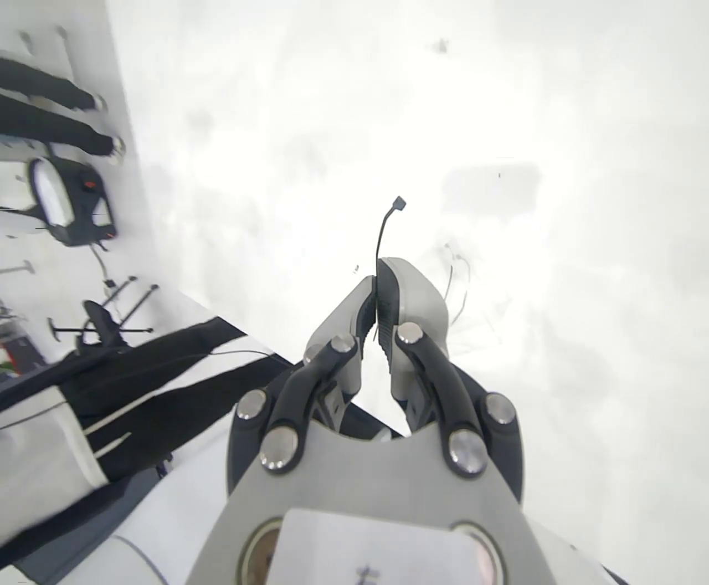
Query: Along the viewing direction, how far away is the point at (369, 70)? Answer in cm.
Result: 21.6 centimeters
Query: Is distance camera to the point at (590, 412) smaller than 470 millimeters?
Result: Yes
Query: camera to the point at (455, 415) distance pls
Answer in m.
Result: 0.064 meters
